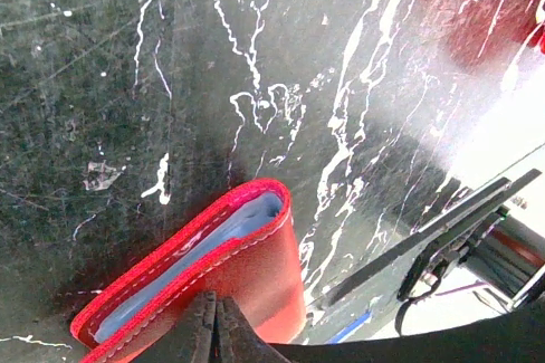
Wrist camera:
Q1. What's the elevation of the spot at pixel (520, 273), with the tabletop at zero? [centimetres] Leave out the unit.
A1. 5.7

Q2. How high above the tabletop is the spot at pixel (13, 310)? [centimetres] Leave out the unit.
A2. 0.0

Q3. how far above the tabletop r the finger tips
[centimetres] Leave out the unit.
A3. 1.5

